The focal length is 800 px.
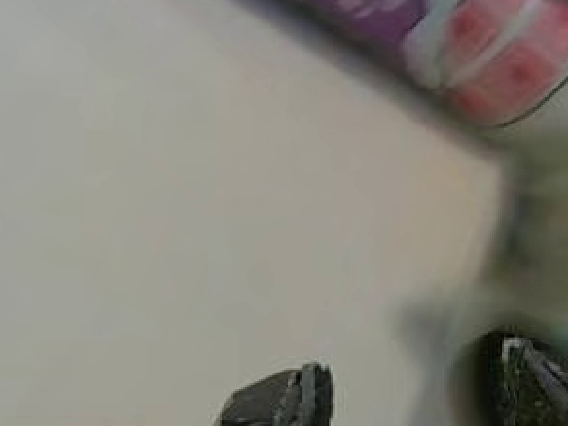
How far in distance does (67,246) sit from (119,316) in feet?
0.07

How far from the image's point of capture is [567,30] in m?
0.35

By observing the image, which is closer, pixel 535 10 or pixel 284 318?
pixel 284 318

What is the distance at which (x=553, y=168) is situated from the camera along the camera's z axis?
1.319 ft

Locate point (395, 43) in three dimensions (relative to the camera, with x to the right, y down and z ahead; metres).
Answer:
(0.048, -0.072, 0.351)

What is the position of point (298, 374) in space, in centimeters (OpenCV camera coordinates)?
(0.2, 2.0, 9.9)

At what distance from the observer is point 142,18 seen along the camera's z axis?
0.28 metres

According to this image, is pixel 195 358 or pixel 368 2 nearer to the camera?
pixel 195 358

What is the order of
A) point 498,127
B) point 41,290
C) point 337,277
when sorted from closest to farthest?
point 41,290 → point 337,277 → point 498,127

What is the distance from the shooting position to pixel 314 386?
0.10 metres

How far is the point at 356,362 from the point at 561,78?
195mm

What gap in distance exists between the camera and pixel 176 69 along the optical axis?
27.0 centimetres

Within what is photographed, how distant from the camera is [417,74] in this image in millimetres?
363

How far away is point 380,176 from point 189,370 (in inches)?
5.29

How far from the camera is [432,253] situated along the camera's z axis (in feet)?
0.97

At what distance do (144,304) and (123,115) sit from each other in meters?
0.07

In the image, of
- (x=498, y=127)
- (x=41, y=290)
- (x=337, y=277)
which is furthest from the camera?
(x=498, y=127)

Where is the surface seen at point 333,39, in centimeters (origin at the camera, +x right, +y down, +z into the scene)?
(2.1, -7.1, 34.2)

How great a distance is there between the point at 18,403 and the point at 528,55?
27.1 cm

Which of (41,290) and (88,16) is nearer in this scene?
(41,290)

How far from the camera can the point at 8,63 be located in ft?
0.74

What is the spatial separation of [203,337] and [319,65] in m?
0.15

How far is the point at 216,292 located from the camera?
0.22m
